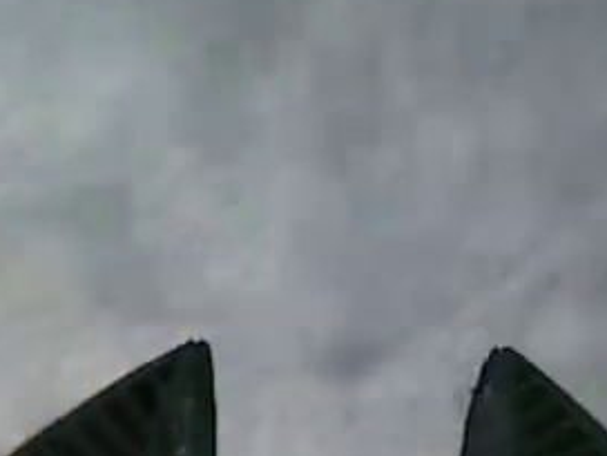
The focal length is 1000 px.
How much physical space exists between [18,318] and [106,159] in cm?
3.3

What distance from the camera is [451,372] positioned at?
16.8cm

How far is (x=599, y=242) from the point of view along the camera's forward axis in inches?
6.20

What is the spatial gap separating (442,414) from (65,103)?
0.264 feet

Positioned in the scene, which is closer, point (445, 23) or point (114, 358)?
point (445, 23)

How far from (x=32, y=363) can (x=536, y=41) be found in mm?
98

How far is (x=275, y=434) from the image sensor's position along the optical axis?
175 mm

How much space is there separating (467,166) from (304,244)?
2.9 centimetres

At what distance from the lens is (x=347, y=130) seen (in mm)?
153

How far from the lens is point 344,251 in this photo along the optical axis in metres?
0.161

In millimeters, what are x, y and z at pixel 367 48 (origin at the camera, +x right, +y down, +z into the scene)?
(9, -27, 148)

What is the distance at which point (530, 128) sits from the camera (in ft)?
0.496

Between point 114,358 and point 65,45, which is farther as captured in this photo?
point 114,358

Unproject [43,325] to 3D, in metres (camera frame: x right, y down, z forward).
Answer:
(-0.044, 0.016, 0.169)

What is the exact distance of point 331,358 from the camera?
0.168 metres

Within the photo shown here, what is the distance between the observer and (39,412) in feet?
0.579

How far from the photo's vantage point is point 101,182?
15.9cm

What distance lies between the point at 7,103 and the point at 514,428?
0.091 m

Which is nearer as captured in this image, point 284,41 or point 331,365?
point 284,41

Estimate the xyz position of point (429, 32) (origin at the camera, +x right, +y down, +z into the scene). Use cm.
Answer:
(1.8, -2.9, 14.7)
